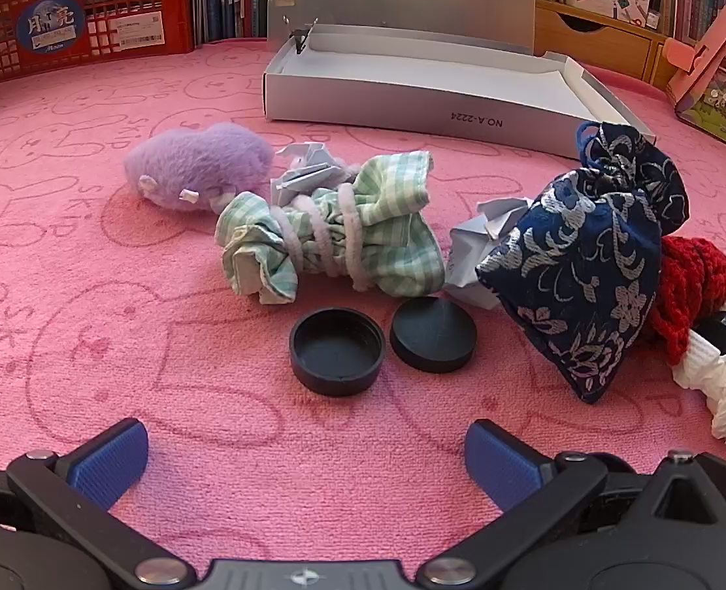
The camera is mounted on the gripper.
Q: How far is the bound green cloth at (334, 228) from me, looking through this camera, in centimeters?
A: Approx. 18.0 cm
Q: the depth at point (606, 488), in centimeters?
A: Approx. 8.6 cm
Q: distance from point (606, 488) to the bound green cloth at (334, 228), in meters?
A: Approx. 0.129 m
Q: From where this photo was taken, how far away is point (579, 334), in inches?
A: Approx. 5.8 in
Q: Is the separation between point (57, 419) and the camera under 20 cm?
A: Yes
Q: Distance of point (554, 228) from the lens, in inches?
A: Approx. 5.5 in
